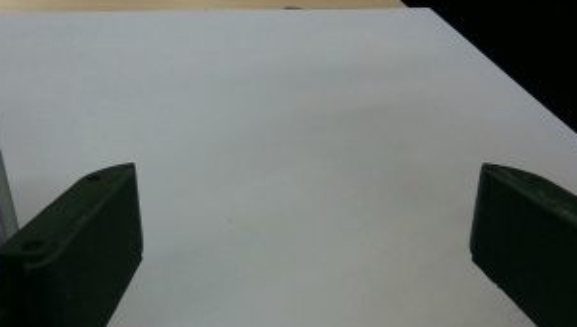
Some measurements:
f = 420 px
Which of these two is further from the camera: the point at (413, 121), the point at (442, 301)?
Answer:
Probably the point at (413, 121).
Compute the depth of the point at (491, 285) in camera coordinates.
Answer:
Depth: 12.8 inches.
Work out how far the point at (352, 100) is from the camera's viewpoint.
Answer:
16.8 inches, roughly.
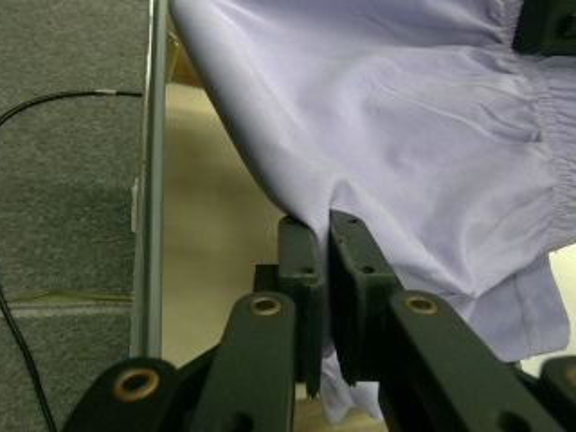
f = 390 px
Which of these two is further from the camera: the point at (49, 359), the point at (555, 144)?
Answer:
Probably the point at (49, 359).
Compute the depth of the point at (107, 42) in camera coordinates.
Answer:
Depth: 40.3 inches.
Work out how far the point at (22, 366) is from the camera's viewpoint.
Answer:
27.8 inches, roughly.
